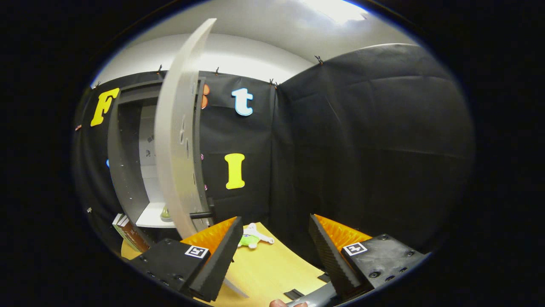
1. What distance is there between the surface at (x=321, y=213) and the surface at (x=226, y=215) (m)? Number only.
0.81
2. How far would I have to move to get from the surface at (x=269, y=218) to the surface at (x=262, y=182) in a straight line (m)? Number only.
0.49
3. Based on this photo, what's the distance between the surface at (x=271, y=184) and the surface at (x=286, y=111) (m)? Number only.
0.80
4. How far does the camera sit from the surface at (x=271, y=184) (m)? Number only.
1.31
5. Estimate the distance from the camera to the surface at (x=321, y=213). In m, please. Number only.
0.90
